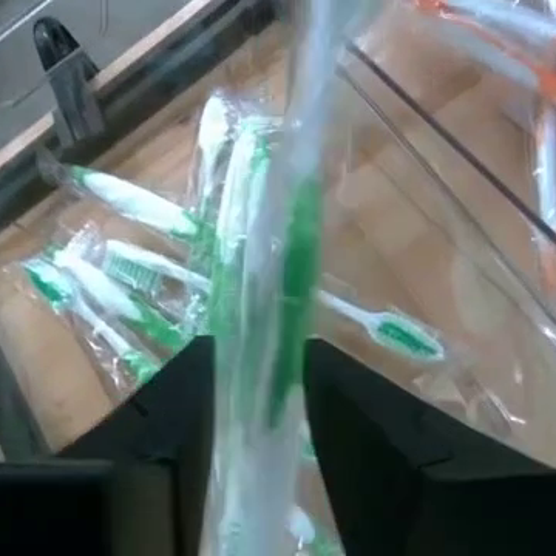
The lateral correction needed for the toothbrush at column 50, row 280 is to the left.
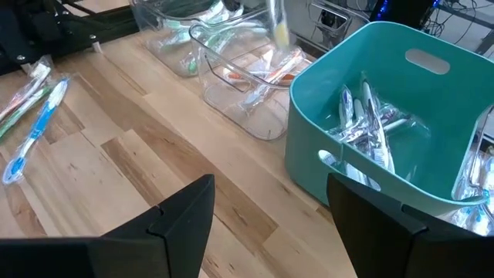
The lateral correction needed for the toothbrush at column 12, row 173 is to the left.
